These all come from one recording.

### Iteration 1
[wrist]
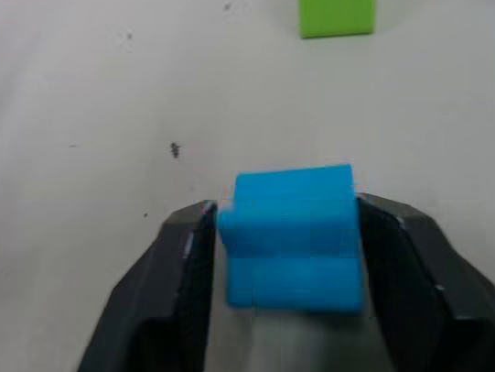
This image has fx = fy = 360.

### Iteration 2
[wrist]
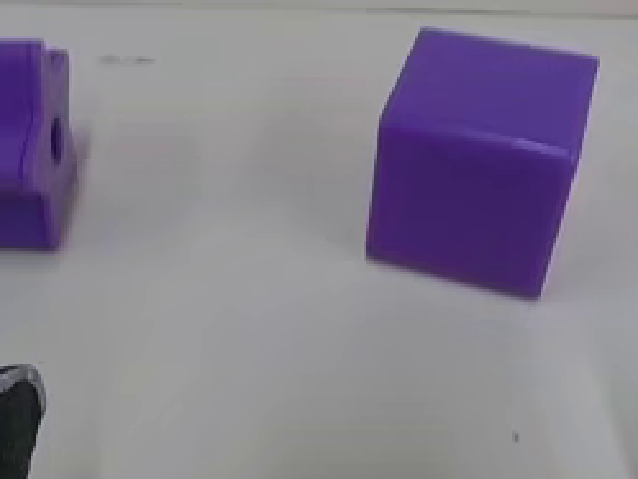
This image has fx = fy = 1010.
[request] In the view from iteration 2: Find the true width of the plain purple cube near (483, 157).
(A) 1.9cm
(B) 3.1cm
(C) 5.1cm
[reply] B
